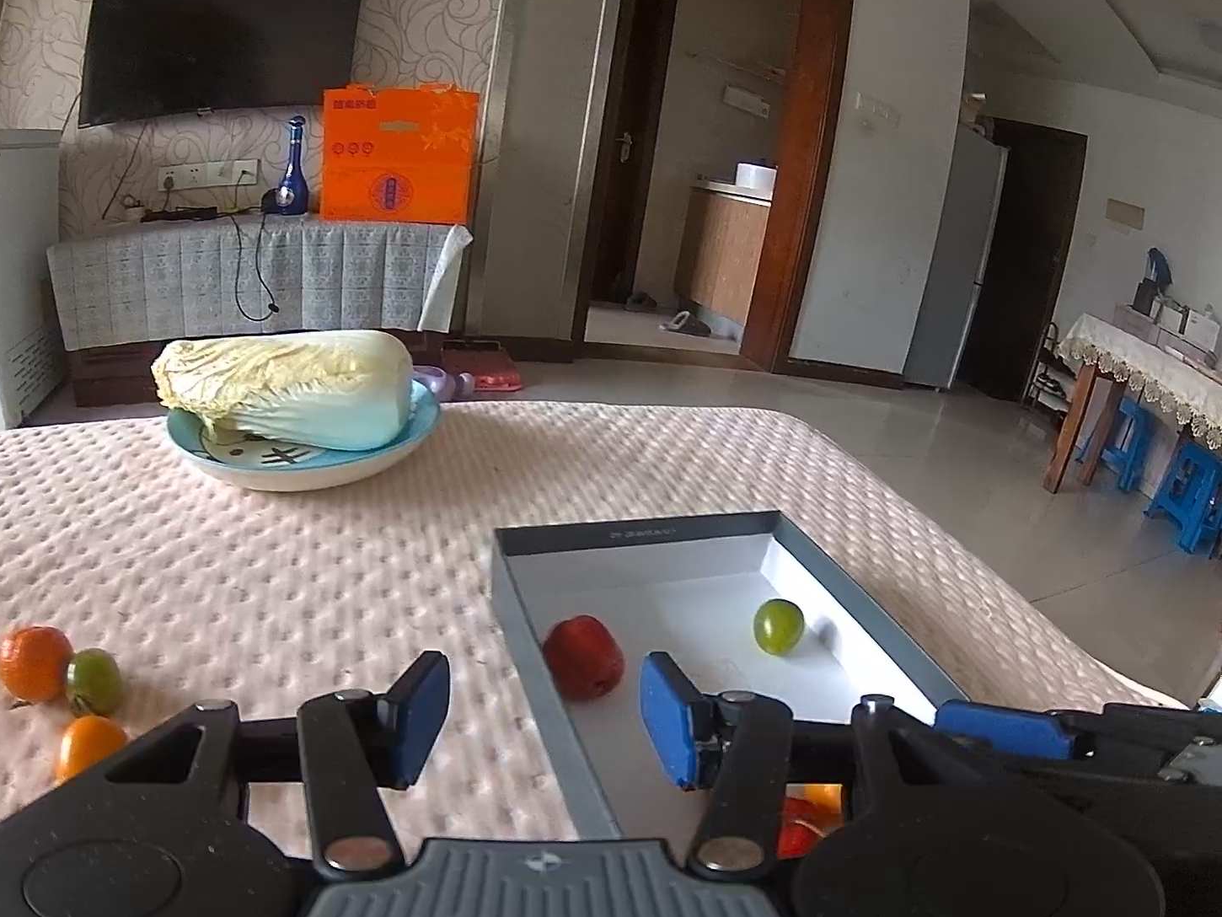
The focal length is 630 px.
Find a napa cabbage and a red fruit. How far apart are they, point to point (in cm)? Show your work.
Napa cabbage: pixel (286, 387), depth ≈ 38.5 cm
Red fruit: pixel (584, 656), depth ≈ 25.1 cm
Offset in the image plane ≈ 23.4 cm
Depth offset = 38.5 − 25.1 = 13.4 cm
Total distance = √(offset in the image plane² + depth offset²) = √(23.4² + 13.4²) = 27.0 cm
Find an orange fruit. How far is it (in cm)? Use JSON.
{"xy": [34, 660], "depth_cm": 19.4}
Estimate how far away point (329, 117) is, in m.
1.290
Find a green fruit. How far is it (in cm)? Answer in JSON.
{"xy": [779, 627], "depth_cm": 28.9}
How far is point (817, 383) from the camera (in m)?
2.667
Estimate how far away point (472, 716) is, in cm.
25.2
